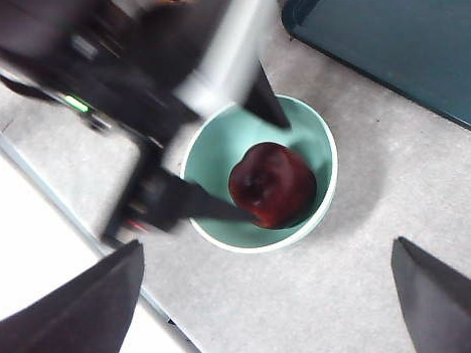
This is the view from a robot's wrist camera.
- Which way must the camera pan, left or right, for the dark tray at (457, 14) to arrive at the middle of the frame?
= right
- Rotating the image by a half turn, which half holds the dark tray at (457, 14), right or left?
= left
